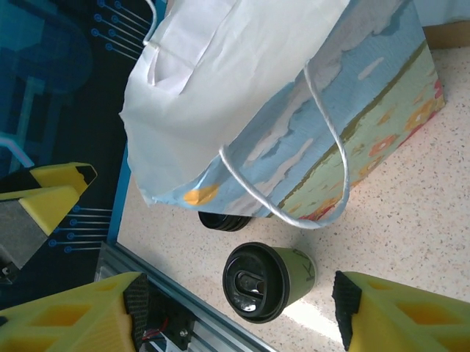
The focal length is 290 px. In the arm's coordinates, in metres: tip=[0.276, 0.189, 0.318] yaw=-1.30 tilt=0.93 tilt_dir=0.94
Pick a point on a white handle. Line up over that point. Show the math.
White handle: at (304, 224)
Spot straight below the gripper: (413, 252)
Offset right in the picture ≈ -0.016 m
Offset up in the picture ≈ 0.024 m
Picture right, in the arm's axes = (cos(yaw), sin(yaw)) = (cos(-1.30), sin(-1.30)) = (0.267, -0.964)
Picture up, in the arm's axes = (-sin(yaw), cos(yaw)) = (0.964, 0.267)
Move = offset right × picture right + offset up × picture up = -0.016 × (0.267, -0.964) + 0.024 × (0.964, 0.267) = (0.019, 0.022) m
Goal = tip + move = (0.276, 0.189) + (0.019, 0.022) = (0.295, 0.211) m
Length of the move = √(0.019² + 0.022²) = 0.029 m
Lined up to begin with (within 0.02 m)? 0.029 ≥ 0.02, so no
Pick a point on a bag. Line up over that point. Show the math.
Bag: at (224, 75)
Spot straight below the gripper: (413, 252)
Offset right in the picture ≈ -0.118 m
Offset up in the picture ≈ 0.184 m
Picture right, in the arm's axes = (cos(yaw), sin(yaw)) = (cos(-1.30), sin(-1.30)) = (0.267, -0.964)
Picture up, in the arm's axes = (-sin(yaw), cos(yaw)) = (0.964, 0.267)
Move = offset right × picture right + offset up × picture up = -0.118 × (0.267, -0.964) + 0.184 × (0.964, 0.267) = (0.146, 0.163) m
Goal = tip + move = (0.276, 0.189) + (0.146, 0.163) = (0.422, 0.352) m
Length of the move = √(0.146² + 0.163²) = 0.219 m
Lined up to begin with (within 0.02 m)? 0.219 ≥ 0.02, so no
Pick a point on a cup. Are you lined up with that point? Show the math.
Cup: at (266, 278)
Spot straight below the gripper: (413, 252)
Offset right in the picture ≈ -0.117 m
Offset up in the picture ≈ -0.022 m
Picture right, in the arm's axes = (cos(yaw), sin(yaw)) = (cos(-1.30), sin(-1.30)) = (0.267, -0.964)
Picture up, in the arm's axes = (-sin(yaw), cos(yaw)) = (0.964, 0.267)
Move = offset right × picture right + offset up × picture up = -0.117 × (0.267, -0.964) + (-0.022) × (0.964, 0.267) = (-0.052, 0.107) m
Goal = tip + move = (0.276, 0.189) + (-0.052, 0.107) = (0.224, 0.296) m
Length of the move = √((-0.052)² + 0.107²) = 0.119 m
Lined up (within 0.02 m)? 0.119 ≥ 0.02, so no
